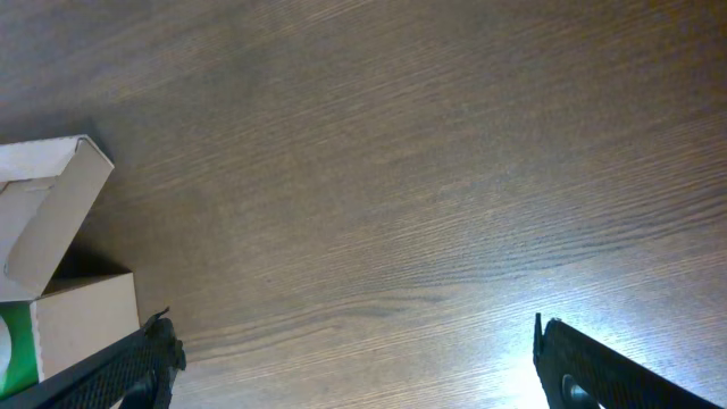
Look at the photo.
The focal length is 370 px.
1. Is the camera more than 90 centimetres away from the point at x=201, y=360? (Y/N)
N
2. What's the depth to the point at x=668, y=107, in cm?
I'd estimate 30.4 centimetres.
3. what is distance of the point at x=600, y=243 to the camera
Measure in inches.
Looks like 12.4 inches.
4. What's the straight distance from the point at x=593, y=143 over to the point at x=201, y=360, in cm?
Around 41.5 centimetres, point to point.
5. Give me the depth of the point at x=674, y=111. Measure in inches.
The camera is 12.0 inches from the point at x=674, y=111.
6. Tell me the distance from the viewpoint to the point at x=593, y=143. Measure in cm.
Maybe 31.3 centimetres.
